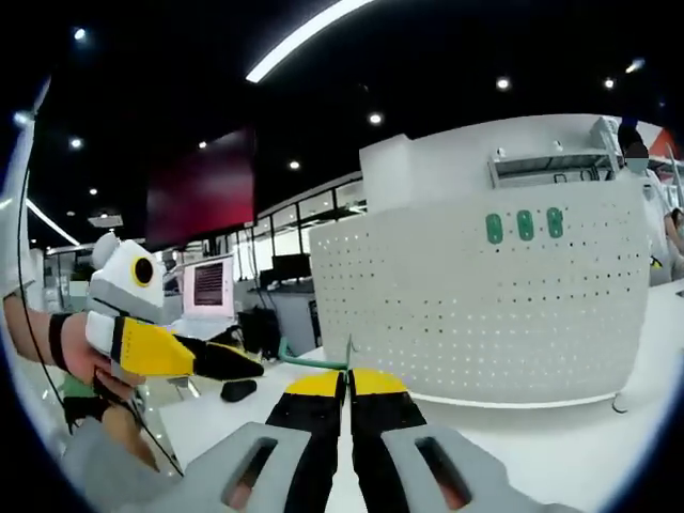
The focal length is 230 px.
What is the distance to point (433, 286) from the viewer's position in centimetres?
35.8

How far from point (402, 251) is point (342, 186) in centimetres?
388.1

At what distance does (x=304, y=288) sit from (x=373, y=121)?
2.128 meters

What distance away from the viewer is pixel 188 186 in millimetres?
631

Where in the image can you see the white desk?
[556,438]

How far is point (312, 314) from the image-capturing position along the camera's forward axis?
7.328ft

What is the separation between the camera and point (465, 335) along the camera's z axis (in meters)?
0.326

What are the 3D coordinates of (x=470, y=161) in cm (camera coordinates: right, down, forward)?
(151.8, -124.5, 223.9)

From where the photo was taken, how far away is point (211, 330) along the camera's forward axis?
621mm

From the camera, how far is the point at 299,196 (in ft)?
15.302

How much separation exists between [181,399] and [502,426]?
67.9 cm

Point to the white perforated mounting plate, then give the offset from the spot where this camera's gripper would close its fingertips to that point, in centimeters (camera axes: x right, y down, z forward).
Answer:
(481, 321), offset (20.6, 3.6, 18.0)

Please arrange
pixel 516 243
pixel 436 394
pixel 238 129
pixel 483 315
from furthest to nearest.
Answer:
pixel 238 129 → pixel 436 394 → pixel 483 315 → pixel 516 243

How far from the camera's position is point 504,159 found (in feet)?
5.081

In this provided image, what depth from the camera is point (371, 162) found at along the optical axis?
2822 millimetres

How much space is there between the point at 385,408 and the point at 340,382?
0.093 ft

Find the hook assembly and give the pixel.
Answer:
(312, 361)

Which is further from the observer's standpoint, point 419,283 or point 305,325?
point 305,325

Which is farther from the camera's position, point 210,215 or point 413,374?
point 210,215

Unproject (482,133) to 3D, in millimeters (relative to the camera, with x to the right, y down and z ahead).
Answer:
(1698, -1632, 2077)
